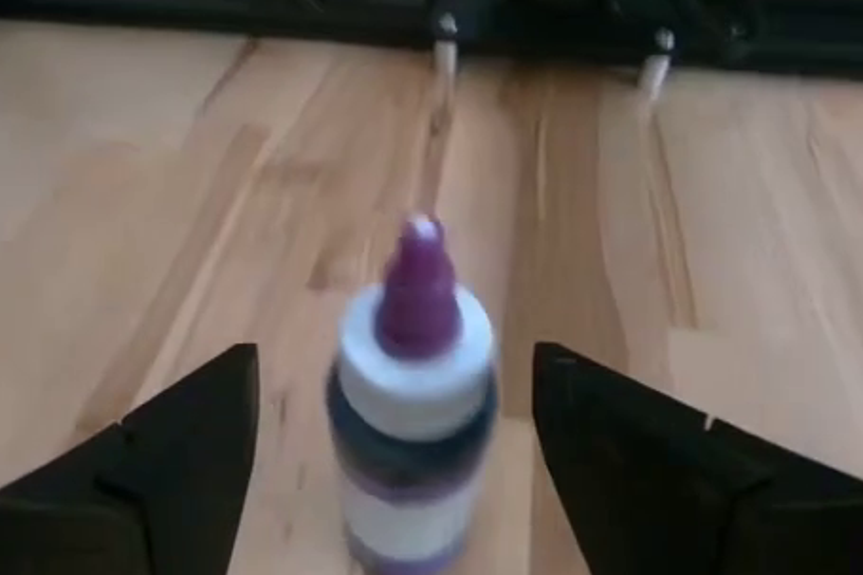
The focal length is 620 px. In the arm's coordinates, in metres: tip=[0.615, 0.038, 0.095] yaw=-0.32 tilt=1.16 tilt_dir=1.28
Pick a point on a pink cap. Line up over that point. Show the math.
Pink cap: at (420, 310)
Spot straight below the gripper: (403, 365)
Offset right in the image ≈ 0.002 m
Offset up in the image ≈ 0.000 m
Image right, in the arm's axes = (cos(yaw), sin(yaw)) = (cos(-0.32), sin(-0.32)) = (0.949, -0.315)
Image up, in the arm's axes = (-sin(yaw), cos(yaw)) = (0.315, 0.949)
Move = offset right * image right + offset up * image up = 0.002 * (0.949, -0.315) + 0.000 * (0.315, 0.949) = (0.002, -0.001) m
New position = tip + move = (0.615, 0.038) + (0.002, -0.001) = (0.617, 0.037) m
Distance to move = sqrt(0.002^2 + (-0.001)^2) = 0.002 m
Already lined up (within 0.02 m)? 0.002 < 0.02, so yes
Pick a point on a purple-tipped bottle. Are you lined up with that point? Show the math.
Purple-tipped bottle: at (412, 389)
Spot straight below the gripper: (403, 365)
Offset right in the image ≈ 0.001 m
Offset up in the image ≈ -0.006 m
Image right, in the arm's axes = (cos(yaw), sin(yaw)) = (cos(-0.32), sin(-0.32)) = (0.949, -0.315)
Image up, in the arm's axes = (-sin(yaw), cos(yaw)) = (0.315, 0.949)
Move = offset right * image right + offset up * image up = 0.001 * (0.949, -0.315) + (-0.006) * (0.315, 0.949) = (-0.001, -0.006) m
New position = tip + move = (0.615, 0.038) + (-0.001, -0.006) = (0.614, 0.032) m
Distance to move = sqrt((-0.001)^2 + (-0.006)^2) = 0.006 m
Lined up (within 0.02 m)? 0.006 < 0.02, so yes
